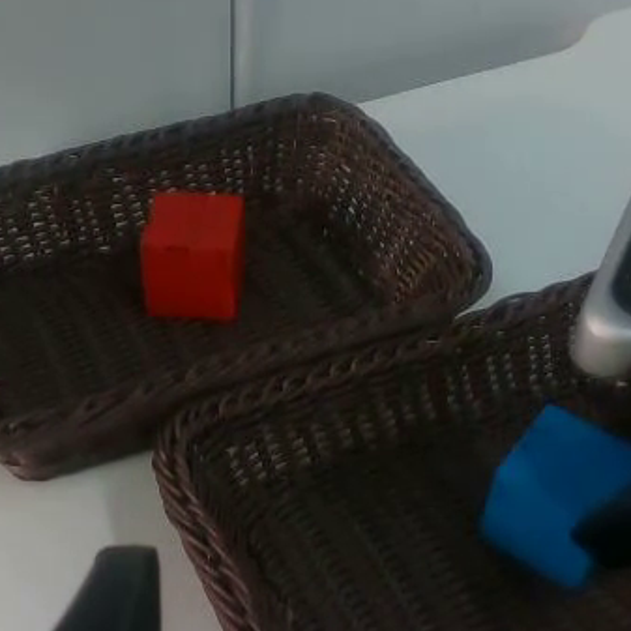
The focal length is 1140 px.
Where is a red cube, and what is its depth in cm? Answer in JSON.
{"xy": [191, 244], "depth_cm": 58.0}
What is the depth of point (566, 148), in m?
0.745
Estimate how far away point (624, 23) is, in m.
0.848
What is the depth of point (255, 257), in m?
0.654
